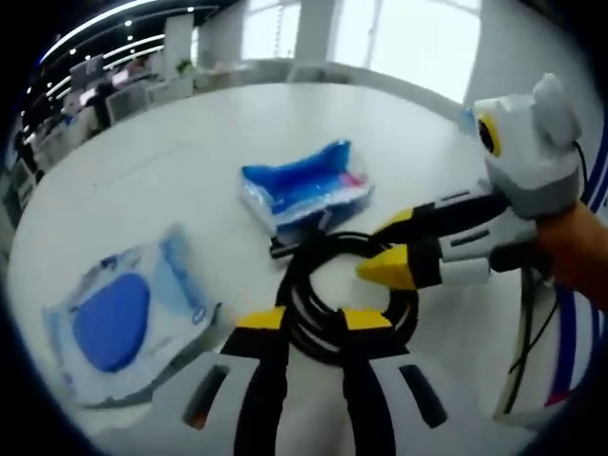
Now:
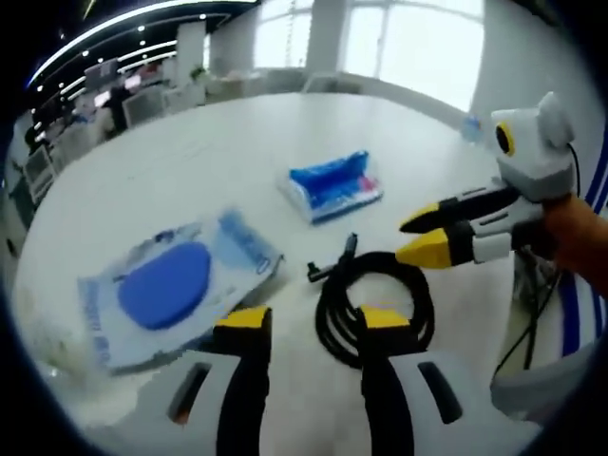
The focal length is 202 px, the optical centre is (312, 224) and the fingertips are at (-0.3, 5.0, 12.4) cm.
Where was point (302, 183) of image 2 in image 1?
[261, 184]
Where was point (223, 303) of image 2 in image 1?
[159, 355]
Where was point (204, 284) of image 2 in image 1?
[143, 327]
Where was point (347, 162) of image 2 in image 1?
[324, 155]
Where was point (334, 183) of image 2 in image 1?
[309, 181]
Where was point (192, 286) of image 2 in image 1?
[132, 328]
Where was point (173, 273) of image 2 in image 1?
[115, 310]
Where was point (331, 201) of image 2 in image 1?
[301, 203]
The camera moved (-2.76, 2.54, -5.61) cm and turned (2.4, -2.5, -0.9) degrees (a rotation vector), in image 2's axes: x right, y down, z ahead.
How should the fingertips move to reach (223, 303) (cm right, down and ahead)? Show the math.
Match in image 1: (159, 355)
Lens distortion: too large to triangulate
Depth ≈ 13.8 cm
Right of the camera ≈ -6.9 cm
Down from the camera ≈ 6.2 cm
Offset = (right, down, depth) - fingertips = (-6.9, 6.2, 13.8) - (-0.3, 5.0, 12.4) = (-6.6, 1.2, 1.4) cm
If I closed now, would that point be between the fingertips? no
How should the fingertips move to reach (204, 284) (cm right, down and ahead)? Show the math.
Match in image 1: (143, 327)
Lens distortion: too large to triangulate
Depth ≈ 14.9 cm
Right of the camera ≈ -9.1 cm
Down from the camera ≈ 5.1 cm
Offset = (right, down, depth) - fingertips = (-9.1, 5.1, 14.9) - (-0.3, 5.0, 12.4) = (-8.8, 0.1, 2.5) cm
If I closed now, would that point be between the fingertips? no
